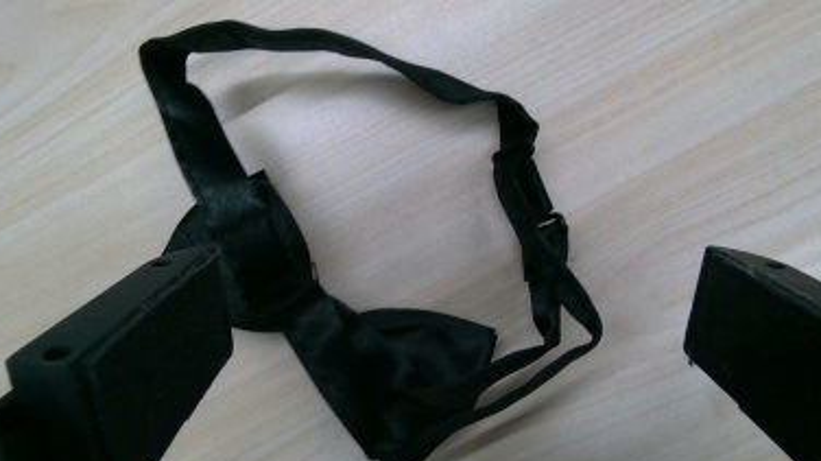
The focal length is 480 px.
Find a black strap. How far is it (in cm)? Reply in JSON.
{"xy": [258, 256], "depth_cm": 12.3}
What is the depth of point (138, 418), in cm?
6.7
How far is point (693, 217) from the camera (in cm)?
14.1
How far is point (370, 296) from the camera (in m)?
0.15
